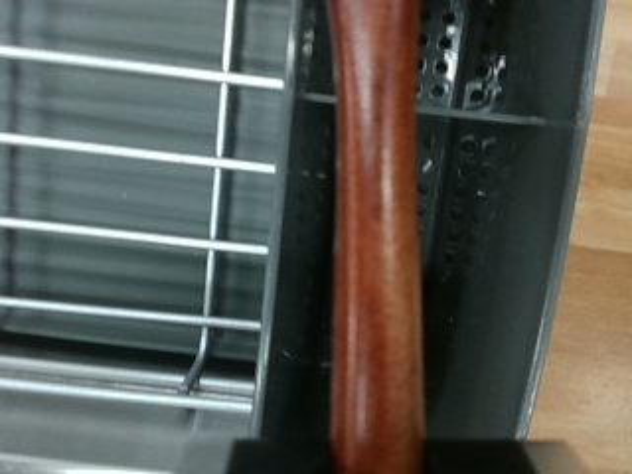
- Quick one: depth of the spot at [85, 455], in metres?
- 0.170 metres
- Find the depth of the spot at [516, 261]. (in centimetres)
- 13.5 centimetres
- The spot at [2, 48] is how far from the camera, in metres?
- 0.210 metres
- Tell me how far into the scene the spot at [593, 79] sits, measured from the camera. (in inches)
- 4.3 inches
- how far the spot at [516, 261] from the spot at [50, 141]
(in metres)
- 0.168 metres
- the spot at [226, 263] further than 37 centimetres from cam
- no
